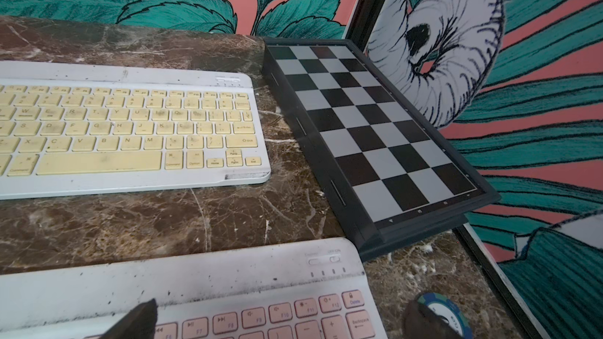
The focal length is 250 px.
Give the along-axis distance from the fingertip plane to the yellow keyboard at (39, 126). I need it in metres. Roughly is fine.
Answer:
0.14 m.
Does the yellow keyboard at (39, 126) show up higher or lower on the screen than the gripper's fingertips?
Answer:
Higher.
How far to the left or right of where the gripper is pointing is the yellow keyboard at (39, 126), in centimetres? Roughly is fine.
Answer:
20 cm to the left.
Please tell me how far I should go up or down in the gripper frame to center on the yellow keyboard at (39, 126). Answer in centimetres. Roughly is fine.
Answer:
3 cm up.
